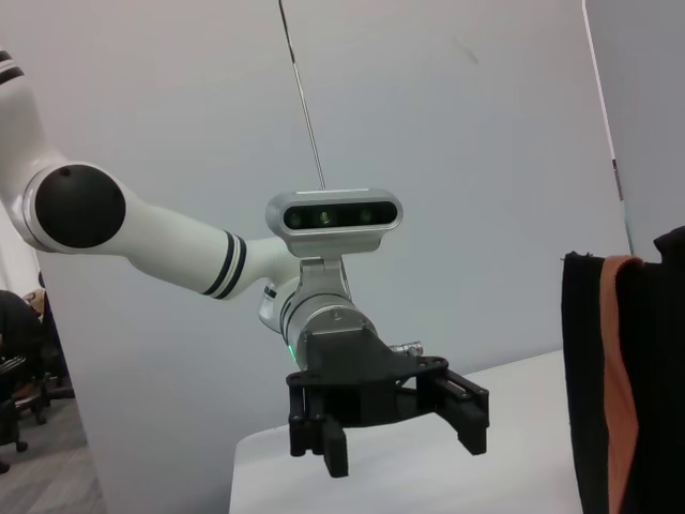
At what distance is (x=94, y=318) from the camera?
2.920 ft

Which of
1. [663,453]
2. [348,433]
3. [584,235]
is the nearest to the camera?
[663,453]

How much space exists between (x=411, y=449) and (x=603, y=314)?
0.395 metres

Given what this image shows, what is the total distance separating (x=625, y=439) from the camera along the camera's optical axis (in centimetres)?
35.2

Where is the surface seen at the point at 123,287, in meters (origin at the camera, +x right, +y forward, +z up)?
(-0.309, 0.891, -0.039)

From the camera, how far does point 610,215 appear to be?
964mm

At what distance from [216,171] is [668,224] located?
62.0 centimetres

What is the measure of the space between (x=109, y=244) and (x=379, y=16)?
564mm

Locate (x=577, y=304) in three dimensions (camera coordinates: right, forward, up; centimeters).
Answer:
(13.5, 38.6, -2.7)

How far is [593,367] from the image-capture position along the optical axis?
0.374 metres

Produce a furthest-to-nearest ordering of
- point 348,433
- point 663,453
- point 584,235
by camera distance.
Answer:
point 584,235
point 348,433
point 663,453

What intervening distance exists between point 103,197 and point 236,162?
426 mm

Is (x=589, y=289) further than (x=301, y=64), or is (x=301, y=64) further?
(x=301, y=64)

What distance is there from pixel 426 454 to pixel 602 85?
0.608 m

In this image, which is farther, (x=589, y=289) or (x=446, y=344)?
(x=446, y=344)

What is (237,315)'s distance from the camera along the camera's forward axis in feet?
2.991

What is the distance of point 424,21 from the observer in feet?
2.986

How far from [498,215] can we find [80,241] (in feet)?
2.042

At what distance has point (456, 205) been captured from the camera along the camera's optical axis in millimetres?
935

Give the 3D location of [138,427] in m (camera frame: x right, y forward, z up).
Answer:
(-0.293, 0.907, -0.235)

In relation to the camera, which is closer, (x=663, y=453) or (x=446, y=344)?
(x=663, y=453)

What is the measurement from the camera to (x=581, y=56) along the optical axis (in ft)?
3.088

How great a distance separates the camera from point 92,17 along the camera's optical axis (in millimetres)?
862
